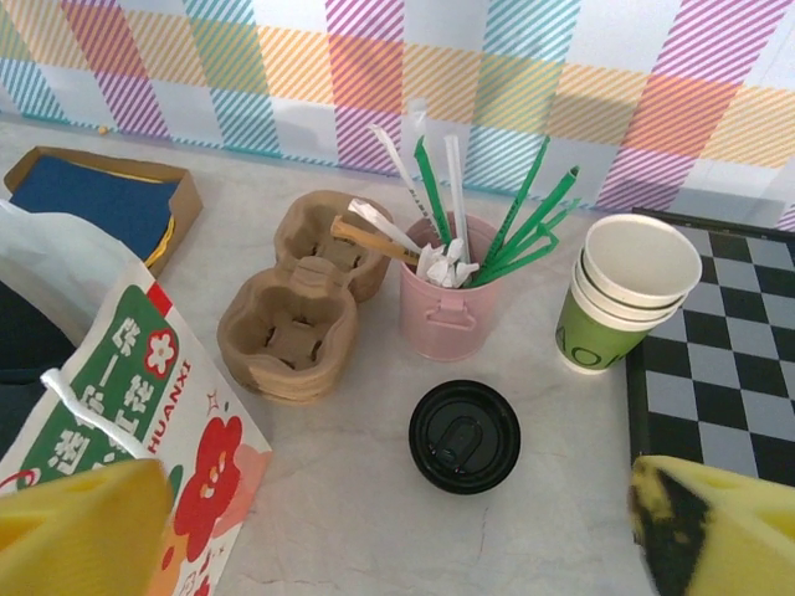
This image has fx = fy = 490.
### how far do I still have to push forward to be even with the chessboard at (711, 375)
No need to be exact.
291 mm.

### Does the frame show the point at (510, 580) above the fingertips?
No.

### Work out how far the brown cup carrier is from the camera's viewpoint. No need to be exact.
450 mm.

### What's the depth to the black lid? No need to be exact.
408 mm.

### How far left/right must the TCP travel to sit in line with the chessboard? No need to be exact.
282 mm to the right.

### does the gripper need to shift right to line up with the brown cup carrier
No.

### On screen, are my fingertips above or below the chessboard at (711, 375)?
Below.

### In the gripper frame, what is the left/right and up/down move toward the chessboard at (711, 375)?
282 mm to the right and 179 mm down.

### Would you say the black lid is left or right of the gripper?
Right.

